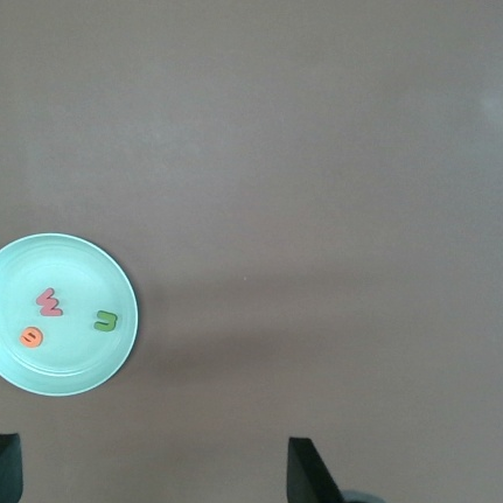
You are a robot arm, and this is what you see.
Is the gripper currently to the right of the blue plate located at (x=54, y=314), so that it must move left? (yes/no) Yes
What's the approach distance from the fingertips to the blue plate? The fingertips would draw level with the blue plate after a forward move of 390 millimetres.
